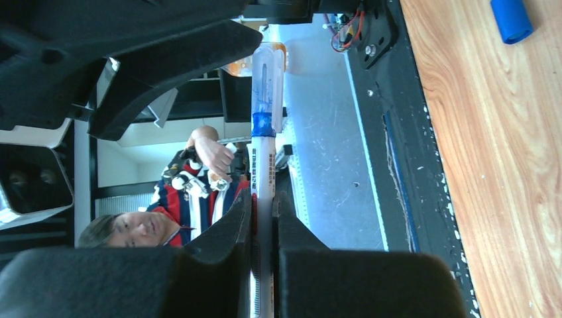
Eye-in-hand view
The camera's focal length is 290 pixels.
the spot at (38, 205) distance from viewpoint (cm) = 15
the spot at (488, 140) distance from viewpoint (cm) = 22
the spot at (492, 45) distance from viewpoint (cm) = 21
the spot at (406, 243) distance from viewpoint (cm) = 32
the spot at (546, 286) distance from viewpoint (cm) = 19
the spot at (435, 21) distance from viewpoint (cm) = 25
